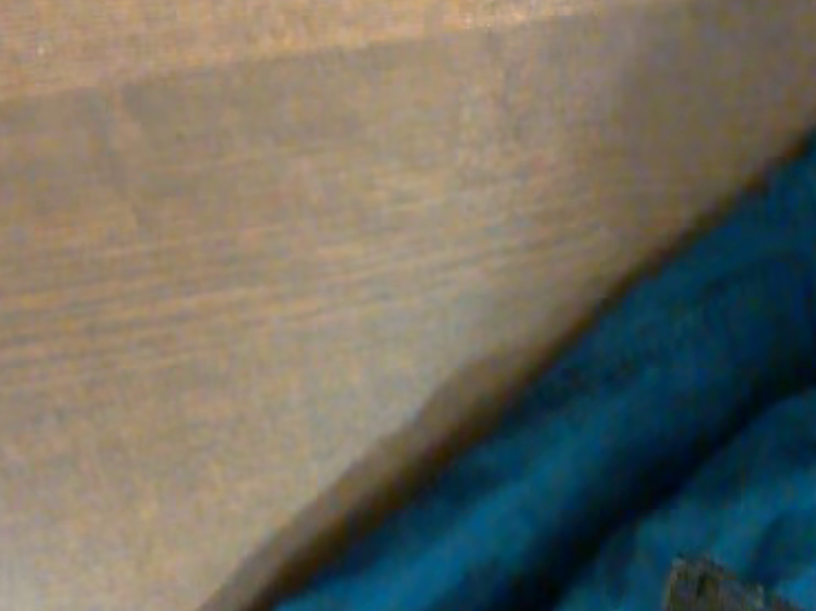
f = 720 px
The straight-line distance between the gripper tips and the navy garment at column 770, row 426 is 287 mm.
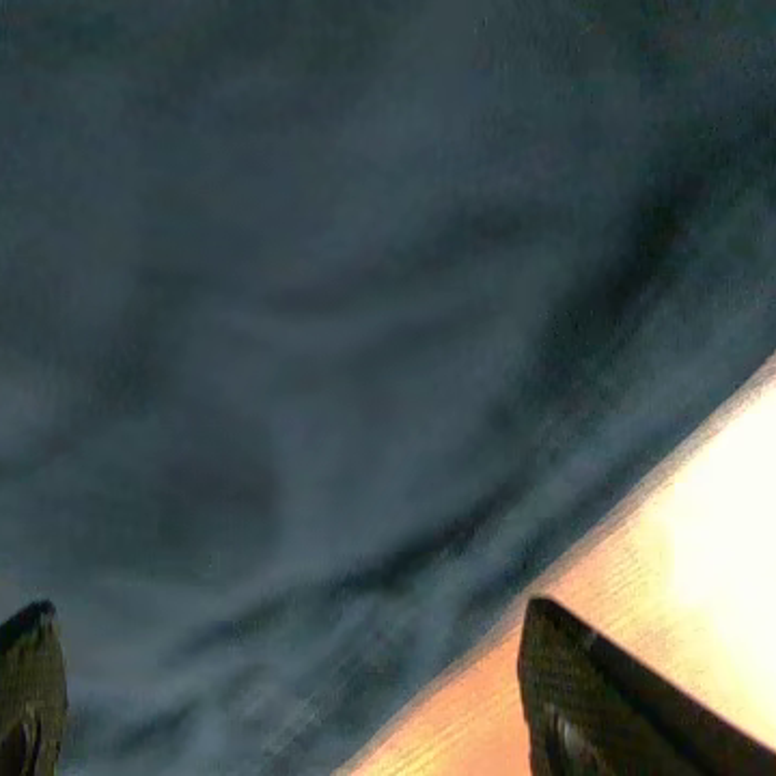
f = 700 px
The straight-line distance between the gripper tips and the navy garment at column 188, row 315 is 62 mm.
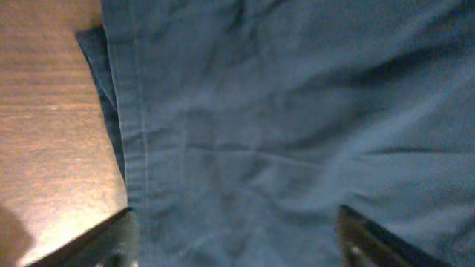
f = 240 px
The straight-line distance between the gripper tips and the navy garment at column 292, row 102 is 105 mm.
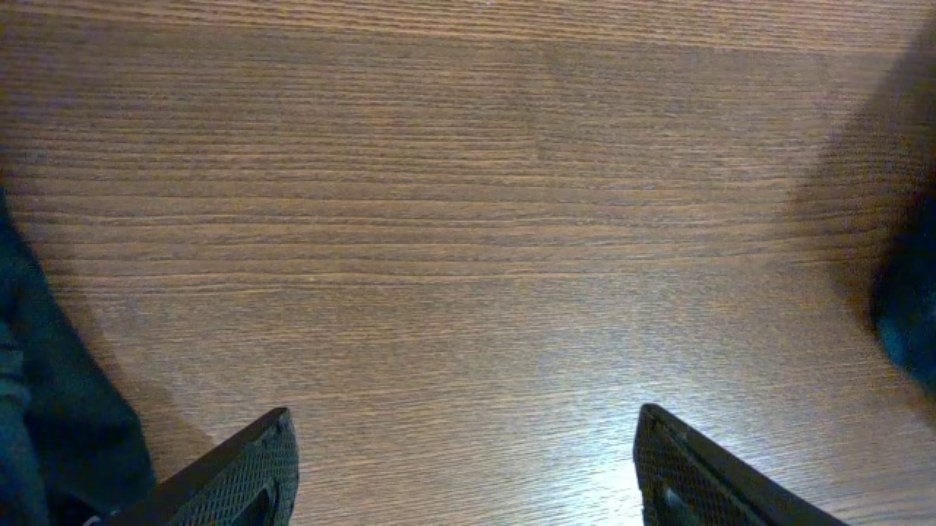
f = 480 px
The straight-line distance between the gripper tips and the navy garment at column 76, row 468 is 164 mm.
